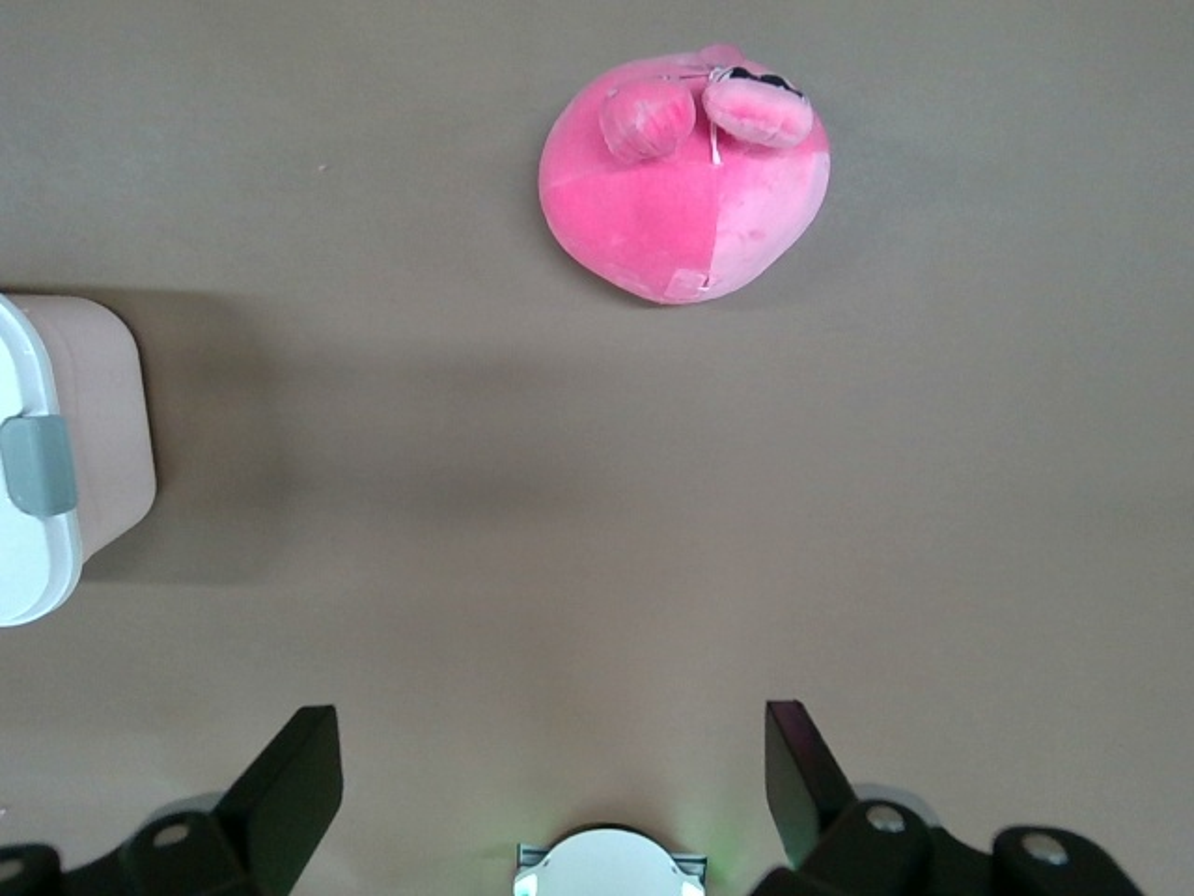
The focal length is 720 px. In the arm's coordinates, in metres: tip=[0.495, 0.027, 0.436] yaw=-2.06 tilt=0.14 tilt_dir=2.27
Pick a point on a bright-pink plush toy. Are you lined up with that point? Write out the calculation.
Bright-pink plush toy: pixel (685, 163)
Going straight down, the gripper lands at: (611, 391)
Error right in the image ≈ 0.047 m
Error up in the image ≈ 0.154 m
Image right, in the arm's axes = (cos(yaw), sin(yaw)) = (cos(-2.06), sin(-2.06)) = (-0.470, -0.883)
Image up, in the arm's axes = (-sin(yaw), cos(yaw)) = (0.883, -0.470)
Move = error right × image right + error up × image up = 0.047 × (-0.470, -0.883) + 0.154 × (0.883, -0.470) = (0.114, -0.114) m
Target = tip + move = (0.495, 0.027) + (0.114, -0.114) = (0.609, -0.087) m
Distance to move = √(0.114² + (-0.114)²) = 0.161 m
Lined up (within 0.02 m)? 0.161 ≥ 0.02, so no
